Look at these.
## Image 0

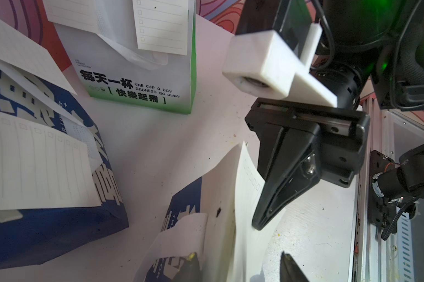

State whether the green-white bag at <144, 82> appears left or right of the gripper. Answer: left
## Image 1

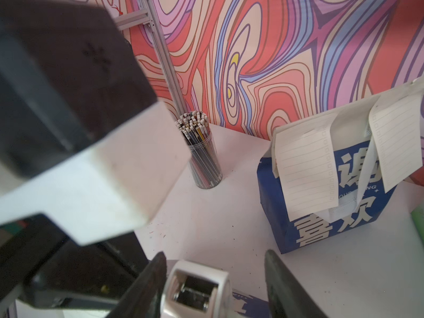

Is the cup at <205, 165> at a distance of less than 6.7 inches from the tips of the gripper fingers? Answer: nope
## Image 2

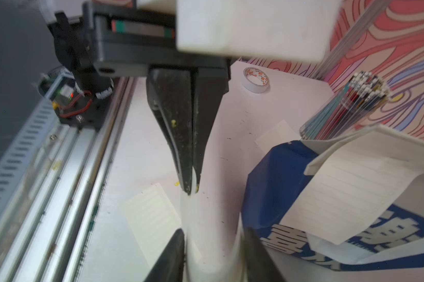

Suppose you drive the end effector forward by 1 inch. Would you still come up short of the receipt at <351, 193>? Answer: yep
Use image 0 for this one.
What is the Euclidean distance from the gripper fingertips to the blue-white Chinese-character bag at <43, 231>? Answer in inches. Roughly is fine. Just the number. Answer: 8
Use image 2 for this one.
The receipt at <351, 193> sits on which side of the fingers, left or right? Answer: right
